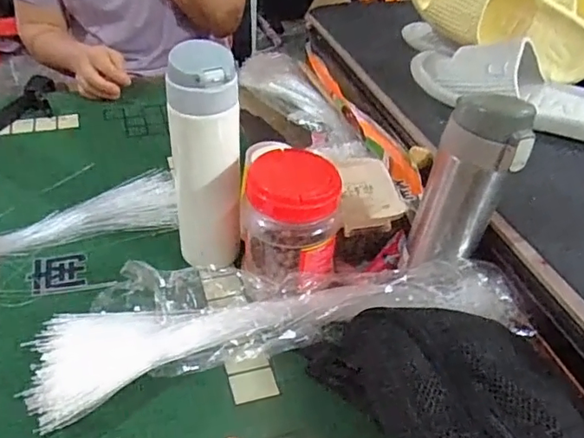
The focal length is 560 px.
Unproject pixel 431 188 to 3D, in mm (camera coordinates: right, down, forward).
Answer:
(123, -27, 491)

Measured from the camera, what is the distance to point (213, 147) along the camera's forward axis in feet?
1.663

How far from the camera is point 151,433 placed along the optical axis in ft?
1.461

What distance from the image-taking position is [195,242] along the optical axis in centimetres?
57.3

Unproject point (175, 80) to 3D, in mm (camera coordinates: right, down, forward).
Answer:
(-99, -117, 471)

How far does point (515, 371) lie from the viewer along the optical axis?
1.343ft

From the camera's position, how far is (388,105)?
2.382 ft

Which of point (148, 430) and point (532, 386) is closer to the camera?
point (532, 386)

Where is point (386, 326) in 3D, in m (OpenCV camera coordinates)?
(0.079, 0.089, 0.461)

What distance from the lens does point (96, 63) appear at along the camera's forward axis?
868 mm

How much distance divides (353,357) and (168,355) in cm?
15.6

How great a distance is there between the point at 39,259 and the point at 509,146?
0.476 m

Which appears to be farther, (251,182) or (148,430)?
(251,182)

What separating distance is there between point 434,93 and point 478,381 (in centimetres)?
39.7

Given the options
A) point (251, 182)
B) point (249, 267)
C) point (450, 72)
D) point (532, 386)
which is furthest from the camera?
point (450, 72)

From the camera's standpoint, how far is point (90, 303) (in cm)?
53.4

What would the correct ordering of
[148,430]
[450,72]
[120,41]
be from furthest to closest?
[120,41] > [450,72] > [148,430]

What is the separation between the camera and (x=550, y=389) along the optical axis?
398 millimetres

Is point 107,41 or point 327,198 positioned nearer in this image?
point 327,198

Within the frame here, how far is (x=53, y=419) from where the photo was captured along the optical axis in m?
0.424

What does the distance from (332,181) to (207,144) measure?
0.385ft

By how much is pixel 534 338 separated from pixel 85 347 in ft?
1.244

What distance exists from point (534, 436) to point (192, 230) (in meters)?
0.353
